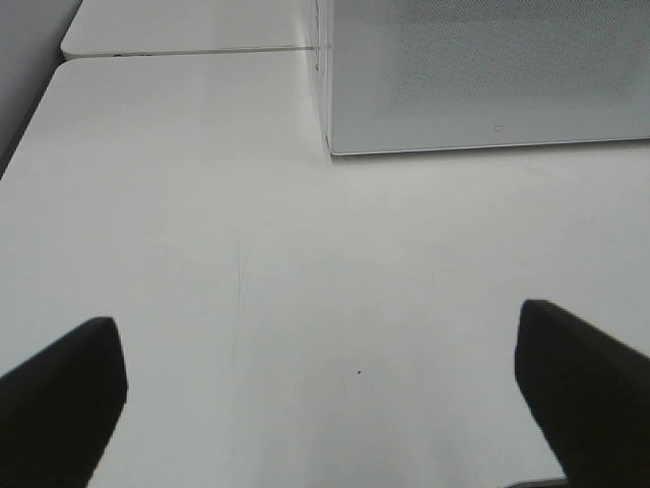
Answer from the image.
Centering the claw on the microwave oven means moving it 9.4 cm to the right and 3.4 cm up.
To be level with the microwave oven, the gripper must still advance 38.1 cm.
